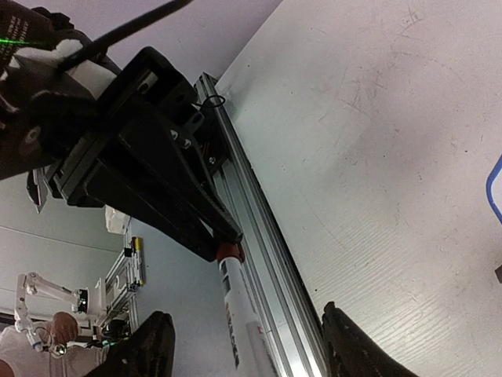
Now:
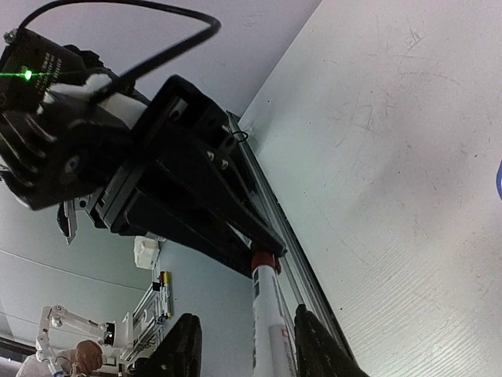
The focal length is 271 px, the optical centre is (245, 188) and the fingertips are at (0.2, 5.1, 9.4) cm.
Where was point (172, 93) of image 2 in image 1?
[143, 65]
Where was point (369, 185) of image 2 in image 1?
[351, 166]
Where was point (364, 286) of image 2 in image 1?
[340, 269]
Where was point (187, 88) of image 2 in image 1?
[159, 61]
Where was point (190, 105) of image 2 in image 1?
[161, 79]
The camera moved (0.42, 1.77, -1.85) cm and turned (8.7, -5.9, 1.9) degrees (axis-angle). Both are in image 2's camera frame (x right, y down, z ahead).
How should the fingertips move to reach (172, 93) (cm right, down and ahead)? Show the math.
Same point in image 1: (143, 65)
Lens distortion: too large to triangulate
Depth: about 14.2 cm
Right of the camera: about -4.0 cm
Down from the camera: about -5.4 cm
From the fingertips = (right, down, depth) - fingertips = (-4.0, -5.4, 14.2) - (0.2, 5.1, 9.4) = (-4.2, -10.5, 4.8) cm
Between the fingers? no
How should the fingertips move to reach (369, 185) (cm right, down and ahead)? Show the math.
Same point in image 1: (351, 166)
Lens distortion: too large to triangulate
Depth: about 31.0 cm
Right of the camera: about 15.4 cm
Down from the camera: about -0.4 cm
From the fingertips = (right, down, depth) - fingertips = (15.4, -0.4, 31.0) - (0.2, 5.1, 9.4) = (15.2, -5.5, 21.6) cm
Between the fingers? no
